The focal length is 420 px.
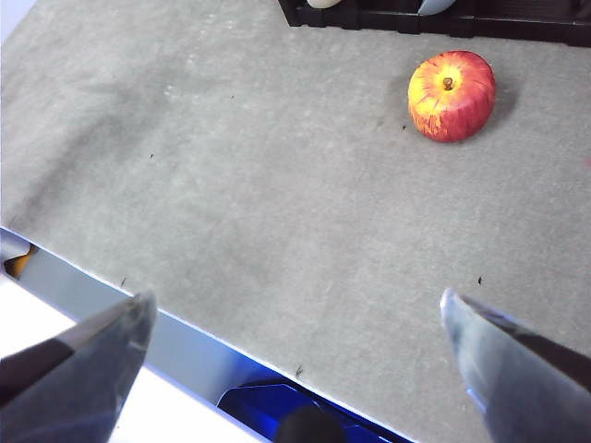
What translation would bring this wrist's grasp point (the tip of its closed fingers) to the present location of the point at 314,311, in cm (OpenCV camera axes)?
(1.0, 5.4, 22.7)

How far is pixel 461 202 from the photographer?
0.359 meters

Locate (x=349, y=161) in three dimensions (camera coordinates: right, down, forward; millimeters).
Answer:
(46, -59, 413)

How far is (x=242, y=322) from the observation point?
37.9 cm

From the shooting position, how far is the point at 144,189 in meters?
0.488

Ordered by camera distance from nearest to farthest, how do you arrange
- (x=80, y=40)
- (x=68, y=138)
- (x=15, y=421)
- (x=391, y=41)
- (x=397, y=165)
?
(x=15, y=421) < (x=397, y=165) < (x=391, y=41) < (x=68, y=138) < (x=80, y=40)

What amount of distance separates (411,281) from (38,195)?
0.487 meters

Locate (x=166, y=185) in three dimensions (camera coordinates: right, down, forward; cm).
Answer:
(-15.7, -3.9, 47.9)

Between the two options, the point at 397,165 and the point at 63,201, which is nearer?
the point at 397,165

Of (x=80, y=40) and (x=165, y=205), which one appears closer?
(x=165, y=205)

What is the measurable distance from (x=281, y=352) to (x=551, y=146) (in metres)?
0.288

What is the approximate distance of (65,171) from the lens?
54.9 cm

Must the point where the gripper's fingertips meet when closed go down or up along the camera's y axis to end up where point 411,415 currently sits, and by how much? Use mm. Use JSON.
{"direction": "down", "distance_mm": 117}

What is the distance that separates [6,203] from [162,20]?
339 millimetres

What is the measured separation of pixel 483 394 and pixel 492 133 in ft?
1.038

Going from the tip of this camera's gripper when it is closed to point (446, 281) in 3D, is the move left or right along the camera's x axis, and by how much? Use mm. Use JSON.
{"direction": "right", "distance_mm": 116}

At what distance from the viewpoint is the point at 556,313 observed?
0.301 meters

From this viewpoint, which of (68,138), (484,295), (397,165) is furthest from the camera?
(68,138)

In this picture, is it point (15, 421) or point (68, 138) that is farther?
point (68, 138)

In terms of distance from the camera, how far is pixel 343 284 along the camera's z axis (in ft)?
1.189

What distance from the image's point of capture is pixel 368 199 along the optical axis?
388 millimetres

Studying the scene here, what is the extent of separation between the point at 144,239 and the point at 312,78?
0.260 m

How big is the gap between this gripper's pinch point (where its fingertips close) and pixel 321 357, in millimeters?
227

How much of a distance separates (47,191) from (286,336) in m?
0.391

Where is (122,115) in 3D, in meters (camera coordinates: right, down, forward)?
(-0.241, -0.140, 0.559)

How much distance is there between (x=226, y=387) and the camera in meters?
1.108

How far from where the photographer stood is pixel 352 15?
470 mm
